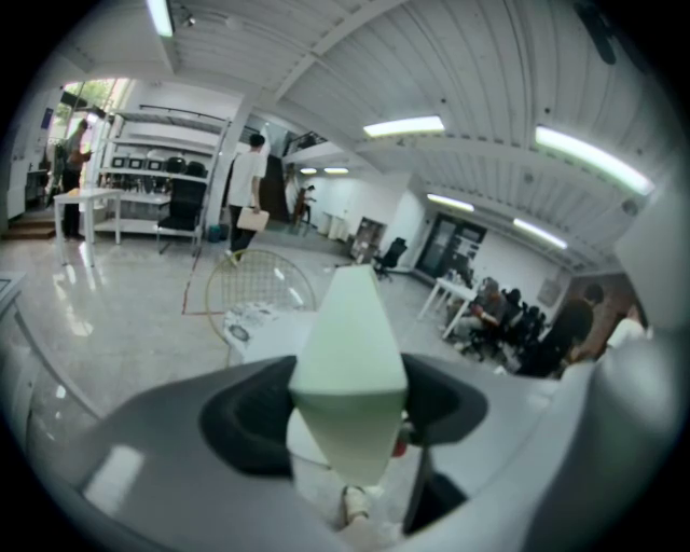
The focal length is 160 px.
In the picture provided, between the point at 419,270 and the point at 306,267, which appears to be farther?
the point at 419,270

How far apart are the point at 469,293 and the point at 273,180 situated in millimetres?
6881

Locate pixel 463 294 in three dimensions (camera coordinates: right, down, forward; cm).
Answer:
(168.7, 27.4, 203.6)

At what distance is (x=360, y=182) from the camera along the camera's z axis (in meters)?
4.491

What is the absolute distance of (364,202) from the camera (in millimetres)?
4360

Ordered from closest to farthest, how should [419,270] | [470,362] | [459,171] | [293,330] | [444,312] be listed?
[293,330] < [470,362] < [459,171] < [444,312] < [419,270]

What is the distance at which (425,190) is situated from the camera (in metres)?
3.818

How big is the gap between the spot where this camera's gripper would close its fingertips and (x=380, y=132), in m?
2.784

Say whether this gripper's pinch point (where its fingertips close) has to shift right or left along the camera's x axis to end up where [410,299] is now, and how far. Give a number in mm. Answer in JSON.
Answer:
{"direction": "right", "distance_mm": 1345}

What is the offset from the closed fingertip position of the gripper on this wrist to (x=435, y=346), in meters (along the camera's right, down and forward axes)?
(1.196, 0.907, 1.824)

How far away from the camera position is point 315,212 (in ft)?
19.499

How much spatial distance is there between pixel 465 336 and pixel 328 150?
5.331 metres

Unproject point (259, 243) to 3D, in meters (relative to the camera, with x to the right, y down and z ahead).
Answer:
(-1.805, -0.685, 3.103)

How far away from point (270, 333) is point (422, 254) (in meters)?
5.940

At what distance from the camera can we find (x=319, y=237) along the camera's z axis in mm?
4236

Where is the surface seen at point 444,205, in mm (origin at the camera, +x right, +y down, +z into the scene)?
(3175, -2278, 4508)

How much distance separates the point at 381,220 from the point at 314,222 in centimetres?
293.2

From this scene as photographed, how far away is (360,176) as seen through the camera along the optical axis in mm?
4508

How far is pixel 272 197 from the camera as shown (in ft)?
16.205

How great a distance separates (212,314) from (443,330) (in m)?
3.139

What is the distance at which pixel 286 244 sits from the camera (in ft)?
11.579

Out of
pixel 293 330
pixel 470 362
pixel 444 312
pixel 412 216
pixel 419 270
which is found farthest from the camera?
pixel 419 270

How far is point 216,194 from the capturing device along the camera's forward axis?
2186 millimetres

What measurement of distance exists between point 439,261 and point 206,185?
6.193 m

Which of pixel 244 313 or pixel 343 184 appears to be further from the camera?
pixel 343 184

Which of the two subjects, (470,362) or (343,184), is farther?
(343,184)

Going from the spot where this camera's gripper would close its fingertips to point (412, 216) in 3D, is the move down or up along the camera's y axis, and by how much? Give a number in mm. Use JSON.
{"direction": "up", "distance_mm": 1730}
